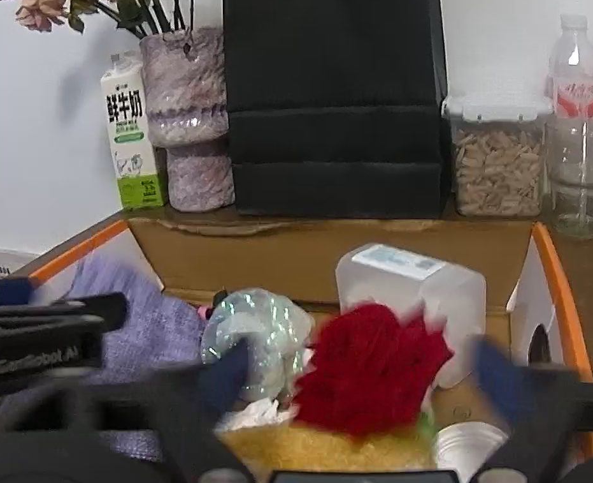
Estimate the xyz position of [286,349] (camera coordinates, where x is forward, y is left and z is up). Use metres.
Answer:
(0.239, 0.006, -0.055)

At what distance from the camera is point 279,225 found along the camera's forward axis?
1.133 feet

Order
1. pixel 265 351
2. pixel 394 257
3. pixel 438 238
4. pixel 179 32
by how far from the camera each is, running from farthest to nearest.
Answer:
pixel 179 32, pixel 438 238, pixel 394 257, pixel 265 351

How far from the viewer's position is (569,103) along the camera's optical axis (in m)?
0.443

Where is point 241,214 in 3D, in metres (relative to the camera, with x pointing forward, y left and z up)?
(0.607, 0.072, 0.035)

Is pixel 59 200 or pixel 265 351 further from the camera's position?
pixel 59 200

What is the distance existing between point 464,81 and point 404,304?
402mm

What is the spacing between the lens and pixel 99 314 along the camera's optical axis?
0.595ft

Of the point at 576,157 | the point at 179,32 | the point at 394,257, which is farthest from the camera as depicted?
the point at 179,32

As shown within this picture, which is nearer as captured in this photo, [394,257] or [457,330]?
[457,330]

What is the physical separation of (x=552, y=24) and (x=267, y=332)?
19.66 inches

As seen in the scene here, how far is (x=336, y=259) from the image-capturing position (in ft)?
1.109

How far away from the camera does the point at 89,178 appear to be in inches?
34.22

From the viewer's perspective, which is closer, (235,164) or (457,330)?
(457,330)

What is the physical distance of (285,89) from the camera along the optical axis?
52.8cm

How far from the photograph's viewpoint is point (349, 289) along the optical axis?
0.289 metres

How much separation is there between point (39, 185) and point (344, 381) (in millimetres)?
1021

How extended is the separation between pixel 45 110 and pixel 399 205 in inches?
30.00

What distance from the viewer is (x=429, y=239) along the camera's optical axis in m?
0.306

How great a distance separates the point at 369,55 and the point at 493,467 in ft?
1.562

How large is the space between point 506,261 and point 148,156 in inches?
21.02

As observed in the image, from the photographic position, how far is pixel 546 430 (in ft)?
0.212

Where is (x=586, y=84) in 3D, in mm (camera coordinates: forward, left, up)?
(438, -321, 178)
